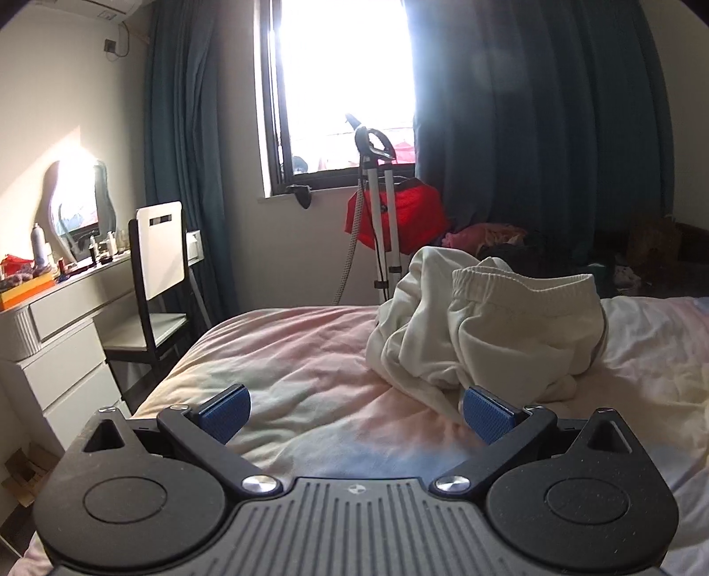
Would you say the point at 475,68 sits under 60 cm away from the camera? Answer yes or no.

no

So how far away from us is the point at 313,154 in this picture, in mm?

1709 mm

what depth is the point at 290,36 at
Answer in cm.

143.3 cm

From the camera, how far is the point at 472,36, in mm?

1132 mm

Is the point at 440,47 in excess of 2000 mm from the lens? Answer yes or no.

no

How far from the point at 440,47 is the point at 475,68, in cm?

19.6 cm

